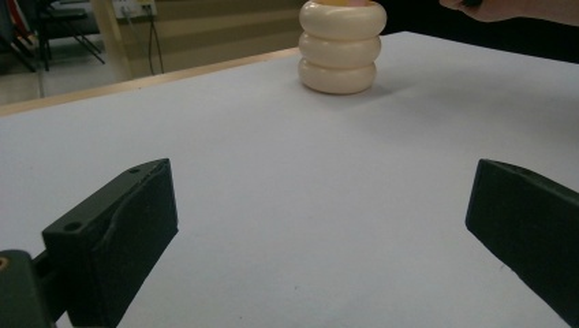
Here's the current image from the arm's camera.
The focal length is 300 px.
Point x=43, y=74 appears at a camera distance of 97.7 inches.
From the viewpoint of this photo, point x=534, y=108 is 13.8 inches away.
The camera sees point x=306, y=75 at a depth of 14.7 inches.
The camera depth at point x=485, y=217 is 3.5 inches.
Comparing point x=213, y=284 with point x=510, y=157, the object at greater depth is point x=510, y=157.
Along the camera's viewing axis, point x=78, y=12 is 98.7 inches out.
